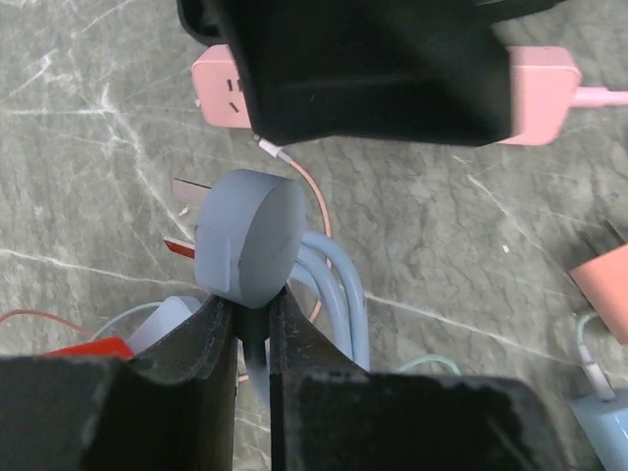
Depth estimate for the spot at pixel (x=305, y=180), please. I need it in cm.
Approximately 27 cm.
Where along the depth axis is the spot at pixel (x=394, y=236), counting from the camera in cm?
Roughly 26 cm.
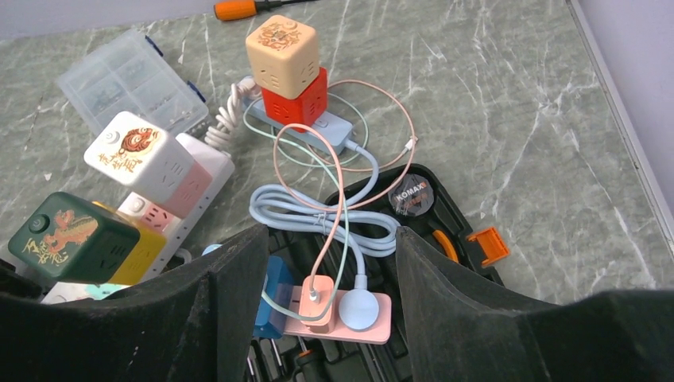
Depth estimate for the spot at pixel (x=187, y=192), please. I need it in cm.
Approximately 36 cm.
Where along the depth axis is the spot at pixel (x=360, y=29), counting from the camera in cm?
Roughly 53 cm.
